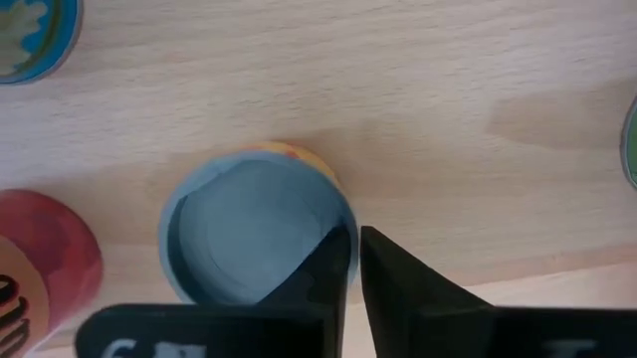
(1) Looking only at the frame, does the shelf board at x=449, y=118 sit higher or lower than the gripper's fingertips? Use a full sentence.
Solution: In the frame, the shelf board at x=449, y=118 appears higher than the gripper's fingertips.
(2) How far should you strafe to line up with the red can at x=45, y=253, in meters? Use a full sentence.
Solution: The left/right displacement of the red can at x=45, y=253 relative to the tool tip is 0.109 meters left.
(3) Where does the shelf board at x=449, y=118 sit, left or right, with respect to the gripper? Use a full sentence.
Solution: For alignment with the shelf board at x=449, y=118, the direction of travel is right.
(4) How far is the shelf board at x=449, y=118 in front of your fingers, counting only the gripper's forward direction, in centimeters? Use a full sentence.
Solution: Looking down the gripper's axis, the fingertips are behind the shelf board at x=449, y=118 by 3.2 centimeters.
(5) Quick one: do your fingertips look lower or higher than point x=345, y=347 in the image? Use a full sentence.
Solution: The fingertips are higher in the image.
